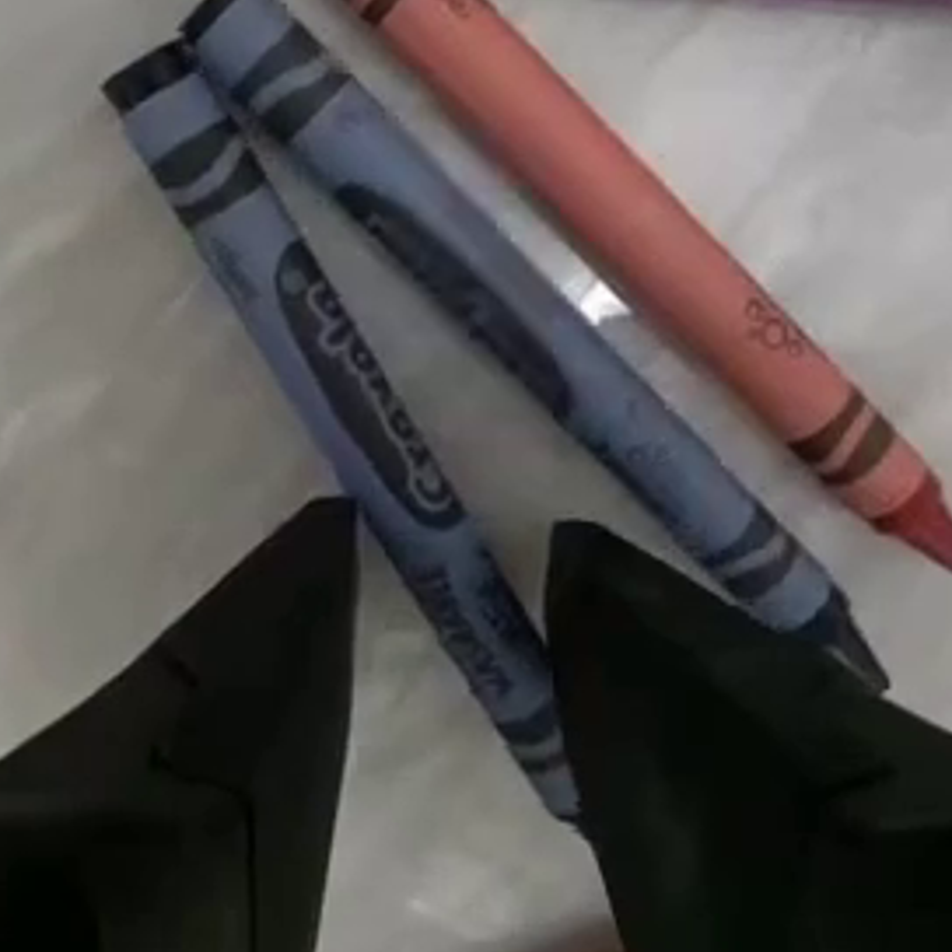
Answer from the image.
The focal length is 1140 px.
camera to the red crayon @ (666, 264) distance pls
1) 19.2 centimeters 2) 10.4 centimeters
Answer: 2) 10.4 centimeters
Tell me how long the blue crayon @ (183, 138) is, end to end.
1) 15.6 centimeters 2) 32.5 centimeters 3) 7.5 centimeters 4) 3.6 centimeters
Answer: 3) 7.5 centimeters
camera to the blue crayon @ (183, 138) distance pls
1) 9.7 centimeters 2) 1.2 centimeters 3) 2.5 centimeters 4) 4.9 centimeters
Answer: 1) 9.7 centimeters
